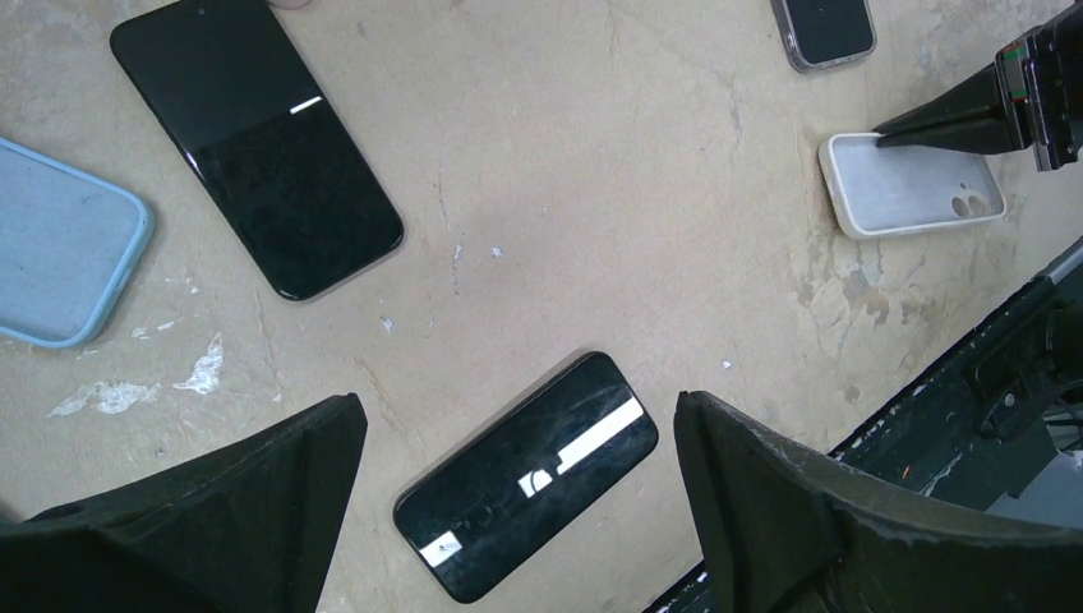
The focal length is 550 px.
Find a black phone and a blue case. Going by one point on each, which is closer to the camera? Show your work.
Black phone: pixel (825, 26), depth ≈ 37.5 cm
Blue case: pixel (77, 224), depth ≈ 24.1 cm
Comparison: 24.1 < 37.5
Answer: blue case
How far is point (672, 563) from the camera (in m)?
0.337
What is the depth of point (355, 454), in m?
0.142
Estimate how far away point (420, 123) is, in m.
0.295
